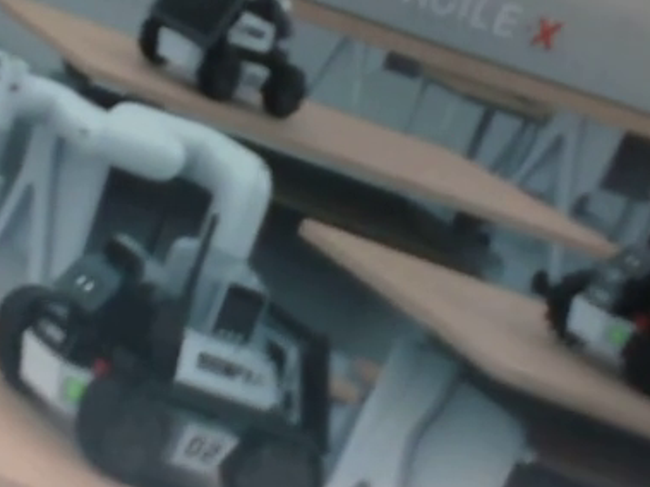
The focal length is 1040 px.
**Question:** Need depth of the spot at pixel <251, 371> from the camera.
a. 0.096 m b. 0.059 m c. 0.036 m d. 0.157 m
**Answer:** d

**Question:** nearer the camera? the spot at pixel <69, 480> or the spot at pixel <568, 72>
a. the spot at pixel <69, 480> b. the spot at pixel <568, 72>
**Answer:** b

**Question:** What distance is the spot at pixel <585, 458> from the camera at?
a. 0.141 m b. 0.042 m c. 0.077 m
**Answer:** a

